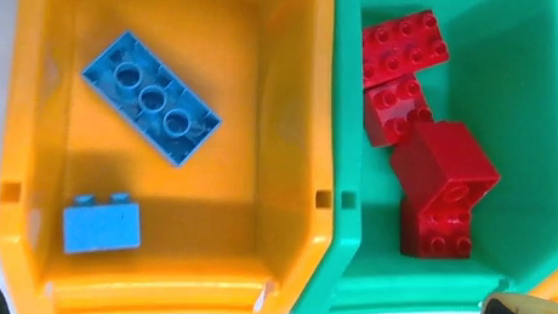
(1) How wide is the blue plastic brick located at 126,74, so I know how far to open the claw?
[A] 1.2 inches
[B] 0.6 inches
Solution: A
(2) Please, the length of the blue plastic brick located at 126,74?
[A] 1.6 inches
[B] 2.5 inches
Solution: B
(3) What depth would a depth sensor at the camera report for the blue plastic brick located at 126,74?
[A] 9.3 inches
[B] 6.1 inches
Solution: A
